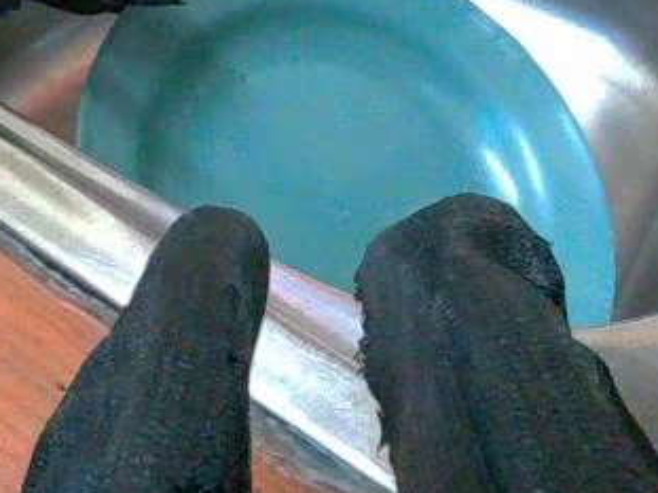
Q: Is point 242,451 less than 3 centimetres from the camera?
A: no
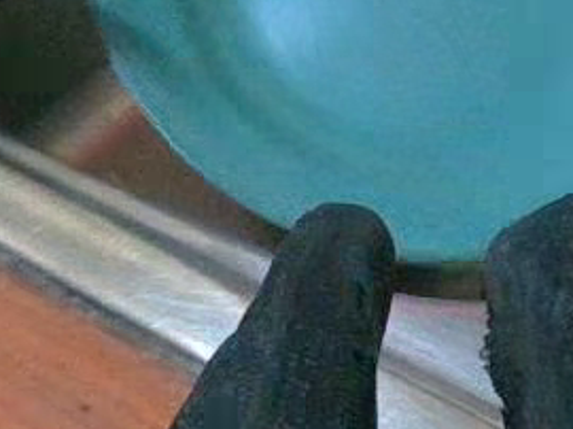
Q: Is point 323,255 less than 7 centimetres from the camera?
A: no
